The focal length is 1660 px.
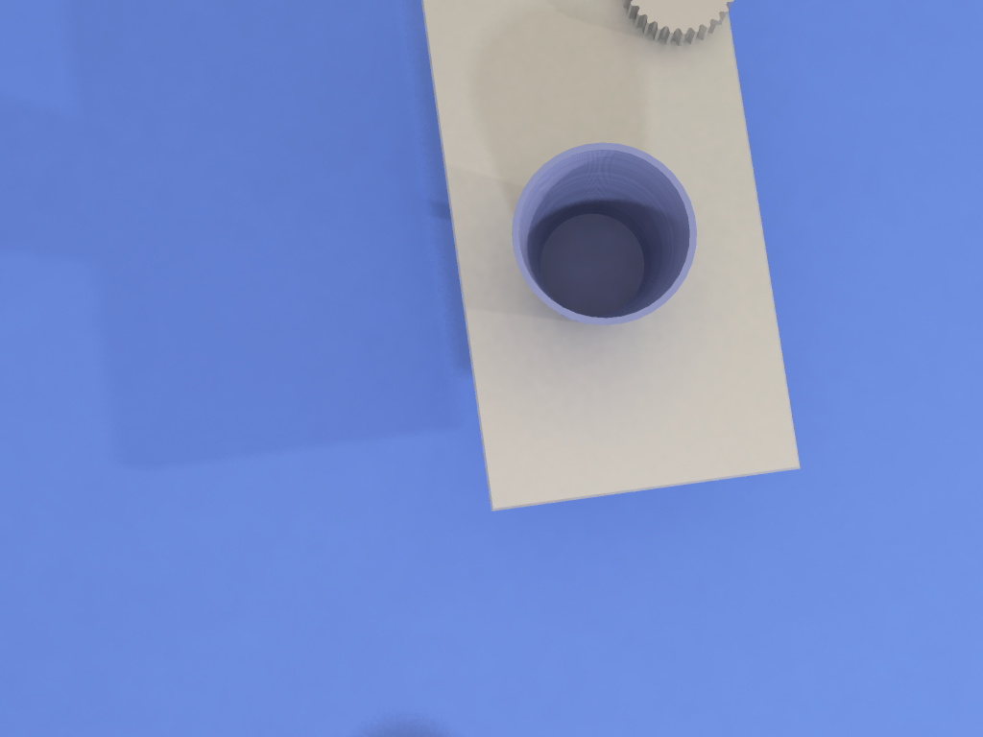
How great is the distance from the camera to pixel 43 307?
2.841ft

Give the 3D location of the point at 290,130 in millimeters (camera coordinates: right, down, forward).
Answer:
(-106, -125, 876)

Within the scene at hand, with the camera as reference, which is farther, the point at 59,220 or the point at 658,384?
the point at 59,220

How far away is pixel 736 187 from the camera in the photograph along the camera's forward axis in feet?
2.573

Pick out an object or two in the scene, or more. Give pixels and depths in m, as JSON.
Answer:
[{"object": "cup", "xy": [604, 233], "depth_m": 0.777}]

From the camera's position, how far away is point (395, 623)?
0.849m

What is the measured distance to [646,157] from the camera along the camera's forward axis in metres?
0.702

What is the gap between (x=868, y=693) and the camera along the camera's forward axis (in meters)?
0.846

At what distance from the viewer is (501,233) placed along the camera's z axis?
0.781 metres

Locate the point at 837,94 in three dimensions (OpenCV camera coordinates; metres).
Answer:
(0.183, -0.145, 0.880)

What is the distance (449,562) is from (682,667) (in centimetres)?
13.0

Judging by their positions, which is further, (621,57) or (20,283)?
(20,283)

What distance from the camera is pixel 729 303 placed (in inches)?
30.64

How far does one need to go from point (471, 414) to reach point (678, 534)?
12.3cm

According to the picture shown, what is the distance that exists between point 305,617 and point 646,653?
17.5cm

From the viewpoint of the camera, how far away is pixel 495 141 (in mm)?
786

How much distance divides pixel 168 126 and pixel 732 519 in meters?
0.360

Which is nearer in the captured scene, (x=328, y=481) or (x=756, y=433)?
(x=756, y=433)
